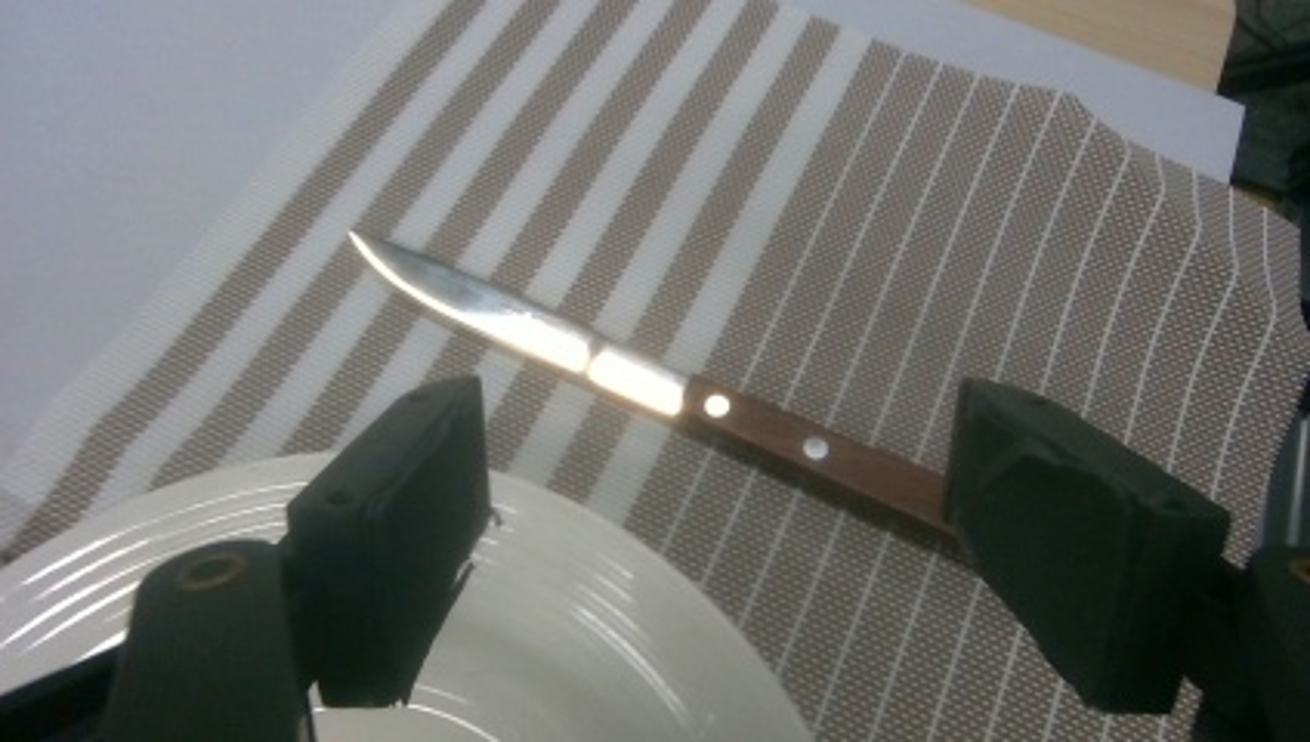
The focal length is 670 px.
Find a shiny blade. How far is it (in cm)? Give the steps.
Position in the image: (461, 298)
Endpoints: (358, 253), (682, 398)
Span in pixels = √((682 − 358)² + (398 − 253)²) = 355 px
Actual span ≈ 10.8 cm
Distance = focal length × actual span / span in pixels = 670 × 10.8 / 355 = 20.4 cm
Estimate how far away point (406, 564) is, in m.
0.07
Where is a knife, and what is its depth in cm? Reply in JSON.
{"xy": [681, 397], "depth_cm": 19.1}
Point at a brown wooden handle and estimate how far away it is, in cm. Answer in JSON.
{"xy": [869, 471], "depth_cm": 18.2}
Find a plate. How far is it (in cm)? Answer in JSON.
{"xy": [588, 650], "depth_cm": 14.4}
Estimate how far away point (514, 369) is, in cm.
19.3
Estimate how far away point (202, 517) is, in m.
0.14
